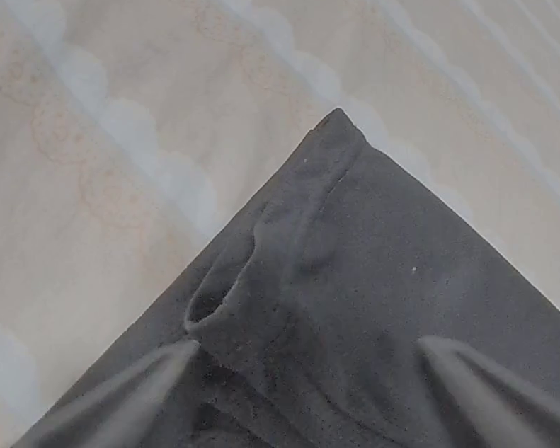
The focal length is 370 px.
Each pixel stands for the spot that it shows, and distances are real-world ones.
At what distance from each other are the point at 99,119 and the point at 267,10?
9.1cm

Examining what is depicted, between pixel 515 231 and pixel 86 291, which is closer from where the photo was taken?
pixel 86 291

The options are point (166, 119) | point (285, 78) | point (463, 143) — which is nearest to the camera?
point (166, 119)

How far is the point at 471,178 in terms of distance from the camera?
16.2 cm

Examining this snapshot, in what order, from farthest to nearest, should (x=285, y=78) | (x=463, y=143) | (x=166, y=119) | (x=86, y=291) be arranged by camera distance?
(x=463, y=143) > (x=285, y=78) > (x=166, y=119) > (x=86, y=291)

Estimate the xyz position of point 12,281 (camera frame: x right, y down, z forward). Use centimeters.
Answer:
(-7.8, 1.9, 9.5)

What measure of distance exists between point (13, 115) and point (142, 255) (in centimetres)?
6.4

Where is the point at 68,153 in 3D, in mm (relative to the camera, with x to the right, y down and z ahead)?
(-69, -21, 109)

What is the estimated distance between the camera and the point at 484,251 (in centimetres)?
15.2

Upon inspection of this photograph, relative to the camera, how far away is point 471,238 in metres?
0.152

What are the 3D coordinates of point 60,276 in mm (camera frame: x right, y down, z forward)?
(-64, 17, 101)

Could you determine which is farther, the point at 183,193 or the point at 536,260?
the point at 536,260

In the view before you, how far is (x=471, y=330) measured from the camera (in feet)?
0.458

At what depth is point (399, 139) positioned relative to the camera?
15.4cm

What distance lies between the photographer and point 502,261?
6.08 inches

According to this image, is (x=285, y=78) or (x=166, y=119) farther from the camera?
(x=285, y=78)

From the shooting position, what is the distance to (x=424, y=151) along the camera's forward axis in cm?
15.7

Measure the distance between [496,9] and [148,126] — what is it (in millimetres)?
270

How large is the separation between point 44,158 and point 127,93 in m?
0.037

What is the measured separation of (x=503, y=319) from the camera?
147 millimetres

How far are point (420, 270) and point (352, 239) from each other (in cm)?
3.2

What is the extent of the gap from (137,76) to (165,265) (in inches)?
2.71

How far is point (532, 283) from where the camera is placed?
0.158 metres
